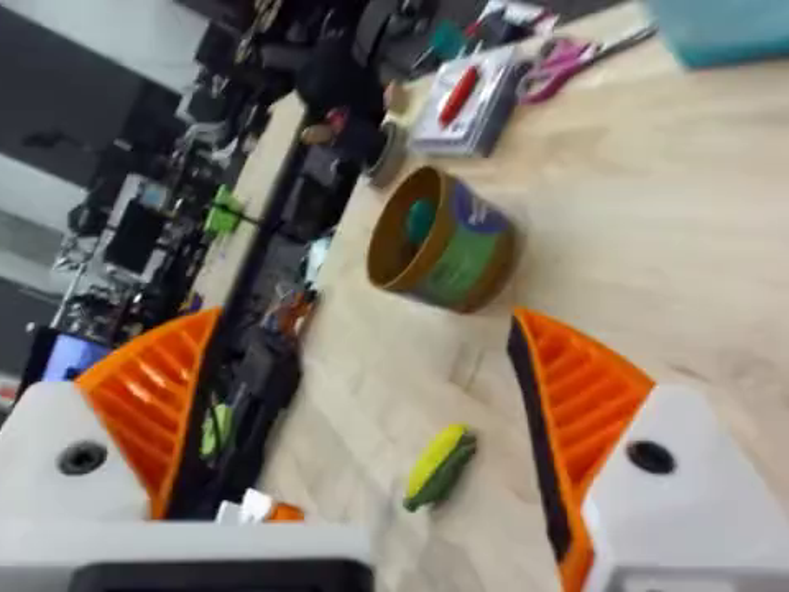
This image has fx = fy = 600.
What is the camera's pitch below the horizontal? about 26°
